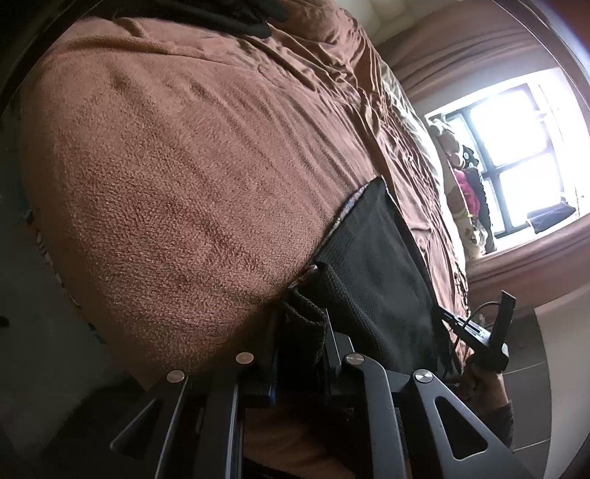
Of point (224, 377) and point (437, 227), nearest the camera position is point (224, 377).
Point (202, 100) lies at a distance from point (224, 377) of about 171mm.
Point (197, 247) appears at a camera distance of 99mm.
Relative to the camera, point (359, 109) sits at a depth of 435mm.
Of point (292, 104) and point (451, 257), the more distant from the viewpoint is point (451, 257).
The Euclidean distance from point (197, 247) to point (451, 257) measures 897mm.
The camera depth at point (202, 100) is 125mm.
